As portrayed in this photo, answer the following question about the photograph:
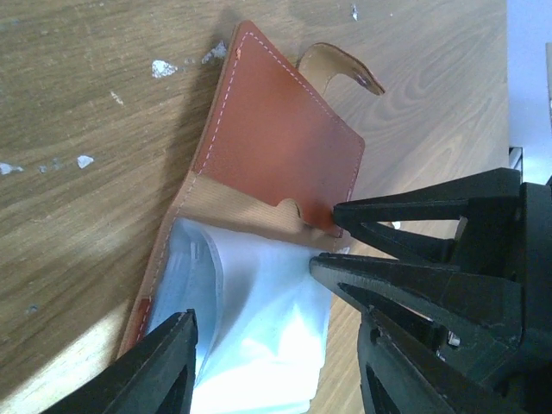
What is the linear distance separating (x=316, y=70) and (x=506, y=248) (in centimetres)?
11.3

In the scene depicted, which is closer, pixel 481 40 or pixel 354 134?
pixel 354 134

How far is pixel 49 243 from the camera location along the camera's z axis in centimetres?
9.1

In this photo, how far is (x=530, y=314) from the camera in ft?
0.327

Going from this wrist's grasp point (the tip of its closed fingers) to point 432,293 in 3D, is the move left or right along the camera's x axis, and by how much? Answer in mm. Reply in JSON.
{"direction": "right", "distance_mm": 53}

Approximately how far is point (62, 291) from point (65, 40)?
0.069 meters

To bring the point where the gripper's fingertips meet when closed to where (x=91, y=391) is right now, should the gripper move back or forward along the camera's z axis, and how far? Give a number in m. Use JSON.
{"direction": "back", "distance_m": 0.039}

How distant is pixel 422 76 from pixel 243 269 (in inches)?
8.30

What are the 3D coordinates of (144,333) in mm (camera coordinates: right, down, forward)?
(-43, 41, 111)

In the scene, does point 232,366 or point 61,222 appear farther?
point 232,366

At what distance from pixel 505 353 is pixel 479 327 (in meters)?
0.010

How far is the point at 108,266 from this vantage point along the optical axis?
10.3 centimetres

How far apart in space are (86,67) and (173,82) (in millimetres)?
27

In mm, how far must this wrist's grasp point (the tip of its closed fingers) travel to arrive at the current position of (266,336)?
44

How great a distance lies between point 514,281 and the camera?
0.119 m

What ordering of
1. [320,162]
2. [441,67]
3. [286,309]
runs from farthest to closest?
[441,67] > [320,162] > [286,309]

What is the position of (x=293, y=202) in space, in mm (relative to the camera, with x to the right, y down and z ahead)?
(9, -4, 158)

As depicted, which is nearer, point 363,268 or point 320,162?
point 363,268

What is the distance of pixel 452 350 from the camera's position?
126 millimetres

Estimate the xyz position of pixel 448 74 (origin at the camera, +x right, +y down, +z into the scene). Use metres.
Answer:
(0.145, -0.114, 0.280)

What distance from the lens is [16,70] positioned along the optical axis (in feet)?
0.272

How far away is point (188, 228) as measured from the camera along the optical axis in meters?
0.115

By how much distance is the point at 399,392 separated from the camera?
0.220ft

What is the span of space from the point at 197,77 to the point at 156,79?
0.051ft

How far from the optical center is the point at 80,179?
0.095 meters

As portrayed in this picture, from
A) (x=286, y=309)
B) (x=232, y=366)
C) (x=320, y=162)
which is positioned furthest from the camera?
(x=320, y=162)

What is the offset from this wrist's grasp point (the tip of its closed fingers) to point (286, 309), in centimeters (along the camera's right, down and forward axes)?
(0.4, 0.8, 5.0)
